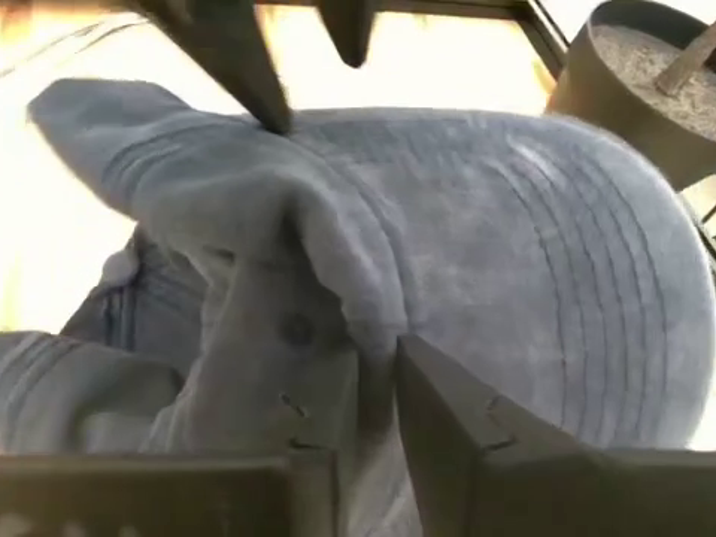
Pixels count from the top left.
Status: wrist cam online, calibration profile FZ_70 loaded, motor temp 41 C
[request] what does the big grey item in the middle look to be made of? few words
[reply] soft woven fabric
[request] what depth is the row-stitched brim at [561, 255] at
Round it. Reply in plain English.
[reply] The row-stitched brim at [561, 255] is at a depth of 0.13 m.
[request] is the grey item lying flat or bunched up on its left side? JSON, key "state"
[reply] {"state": "bunched up"}
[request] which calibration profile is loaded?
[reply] The loaded calibration profile is FZ_70.
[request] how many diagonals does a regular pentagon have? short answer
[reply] five diagonals
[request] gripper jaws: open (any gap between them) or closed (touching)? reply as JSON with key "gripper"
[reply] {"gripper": "open"}
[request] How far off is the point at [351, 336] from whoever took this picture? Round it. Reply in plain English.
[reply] The point at [351, 336] sits 0.11 m from the camera.
